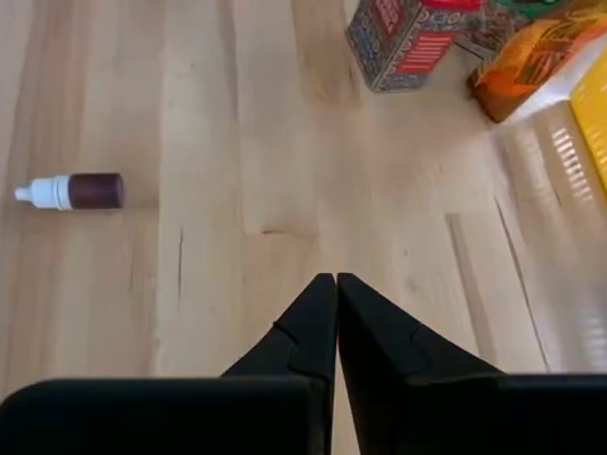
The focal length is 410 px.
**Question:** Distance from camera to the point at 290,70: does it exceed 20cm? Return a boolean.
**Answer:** true

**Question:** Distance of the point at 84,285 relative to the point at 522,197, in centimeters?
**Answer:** 28cm

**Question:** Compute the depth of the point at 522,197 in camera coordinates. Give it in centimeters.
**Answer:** 29cm

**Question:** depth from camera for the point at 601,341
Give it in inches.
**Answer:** 10in

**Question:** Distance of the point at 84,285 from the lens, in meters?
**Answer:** 0.20m

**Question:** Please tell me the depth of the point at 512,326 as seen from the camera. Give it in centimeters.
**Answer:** 25cm

